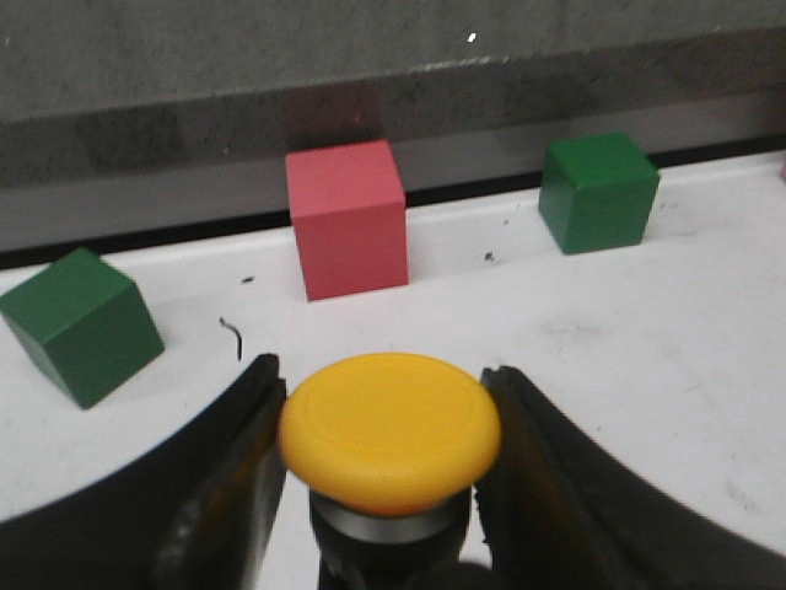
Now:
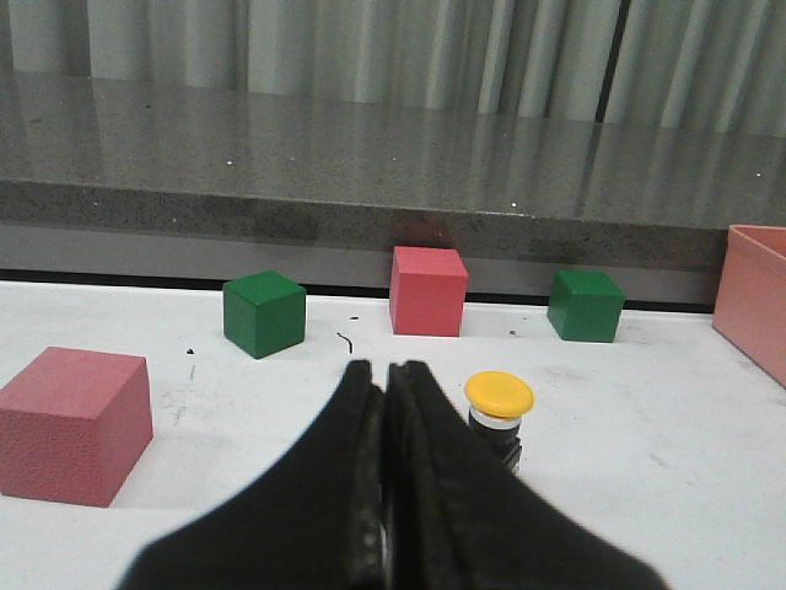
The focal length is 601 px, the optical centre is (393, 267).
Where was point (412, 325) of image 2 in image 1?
[331, 283]
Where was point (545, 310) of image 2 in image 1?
[537, 197]
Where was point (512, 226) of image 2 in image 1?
[470, 84]
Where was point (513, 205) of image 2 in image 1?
[471, 40]
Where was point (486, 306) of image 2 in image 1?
[449, 210]
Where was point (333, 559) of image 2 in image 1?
on the gripper
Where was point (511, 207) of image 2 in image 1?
[468, 44]
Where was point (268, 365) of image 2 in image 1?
[102, 420]
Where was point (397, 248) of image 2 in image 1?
[289, 162]
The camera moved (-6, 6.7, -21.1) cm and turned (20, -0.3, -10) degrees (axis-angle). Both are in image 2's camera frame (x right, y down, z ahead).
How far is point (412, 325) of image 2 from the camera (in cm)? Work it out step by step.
Match in image 1: (331, 283)
Lens distortion: small
With the camera's turn undone = (331, 283) rotated by (-20, 0.3, 10) degrees = (309, 491)
Disparity in y = 491 - 325 = 166 px
Pixels from centre = 491 - 267 = 224 px
Depth = (focal length × move down - pixels from centre × move ahead) / disparity = (601 × 6.7 - 224 × (-21.1)) / 166 = (4026.7 - (-4726.4)) / 166 = 8753.1 / 166 = 52.7 cm
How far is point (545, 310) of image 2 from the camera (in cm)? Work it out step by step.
Match in image 1: (537, 197)
Lens distortion: small
With the camera's turn undone = (537, 197) rotated by (-20, 0.3, 10) degrees = (536, 436)
Disparity in y = 436 - 310 = 126 px
Pixels from centre = 436 - 267 = 169 px
Depth = (focal length × move down - pixels from centre × move ahead) / disparity = (601 × 6.7 - 169 × (-21.1)) / 126 = (4026.7 - (-3565.9)) / 126 = 7592.6 / 126 = 60.3 cm
